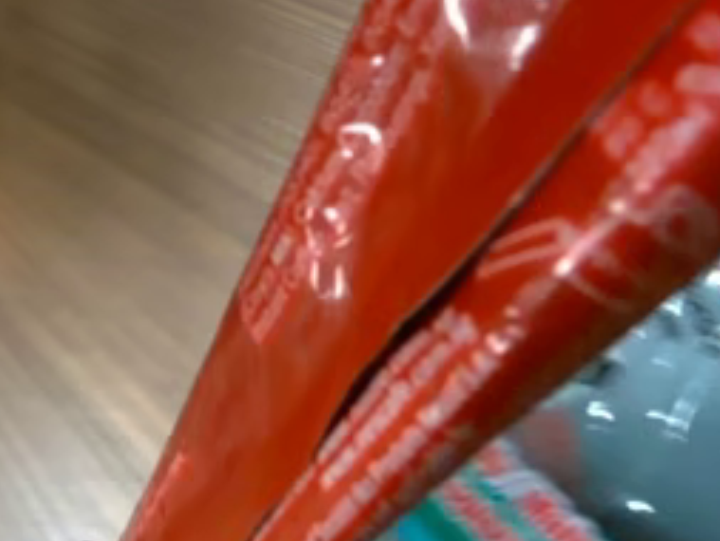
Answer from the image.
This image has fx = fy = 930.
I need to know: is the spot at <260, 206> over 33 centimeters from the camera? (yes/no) no
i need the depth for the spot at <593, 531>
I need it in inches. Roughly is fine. From the lens, the spot at <593, 531> is about 7 inches away.
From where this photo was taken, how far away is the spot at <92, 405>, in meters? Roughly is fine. The spot at <92, 405> has a depth from the camera of 0.26 meters.
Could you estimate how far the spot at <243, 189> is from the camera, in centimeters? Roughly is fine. Looking through the camera, the spot at <243, 189> is about 25 centimeters away.
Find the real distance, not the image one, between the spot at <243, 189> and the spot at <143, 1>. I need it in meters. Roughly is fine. The straight-line distance between the spot at <243, 189> and the spot at <143, 1> is 0.08 meters.
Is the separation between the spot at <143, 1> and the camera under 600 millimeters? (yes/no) yes
